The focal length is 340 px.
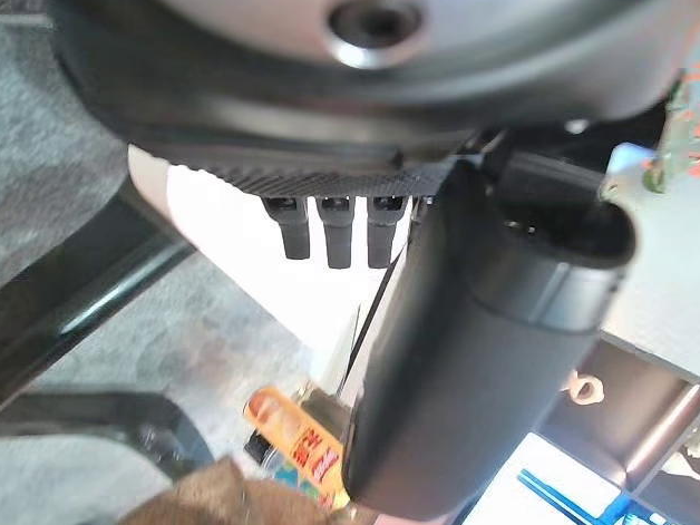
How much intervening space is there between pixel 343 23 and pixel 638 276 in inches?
56.63

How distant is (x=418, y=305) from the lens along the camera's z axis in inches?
2.90

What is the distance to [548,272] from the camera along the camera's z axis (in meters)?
0.050

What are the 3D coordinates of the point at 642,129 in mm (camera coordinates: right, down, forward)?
(43, -19, 47)

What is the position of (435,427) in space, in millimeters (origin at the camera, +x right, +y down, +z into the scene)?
(20, 38, 75)

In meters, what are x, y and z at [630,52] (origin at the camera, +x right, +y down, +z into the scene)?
(0.033, -0.025, 0.038)

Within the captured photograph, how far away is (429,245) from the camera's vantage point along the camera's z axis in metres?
0.070

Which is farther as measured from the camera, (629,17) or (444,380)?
(444,380)

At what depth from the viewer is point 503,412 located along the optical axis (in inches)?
2.63

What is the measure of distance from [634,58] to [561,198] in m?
0.021

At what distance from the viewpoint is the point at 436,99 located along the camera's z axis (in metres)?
0.049

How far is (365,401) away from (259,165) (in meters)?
0.070

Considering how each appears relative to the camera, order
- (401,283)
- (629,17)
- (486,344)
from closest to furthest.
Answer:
(629,17) < (486,344) < (401,283)

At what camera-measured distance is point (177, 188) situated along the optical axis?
249 millimetres

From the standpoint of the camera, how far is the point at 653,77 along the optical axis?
42 mm

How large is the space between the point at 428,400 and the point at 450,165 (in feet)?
0.169

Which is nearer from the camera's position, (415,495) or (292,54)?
(292,54)

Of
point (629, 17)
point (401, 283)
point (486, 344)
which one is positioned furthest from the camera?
point (401, 283)

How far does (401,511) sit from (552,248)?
0.089 meters

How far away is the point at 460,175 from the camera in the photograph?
0.213ft

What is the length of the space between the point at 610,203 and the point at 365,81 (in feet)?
0.150

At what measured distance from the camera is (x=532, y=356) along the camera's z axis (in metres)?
0.058
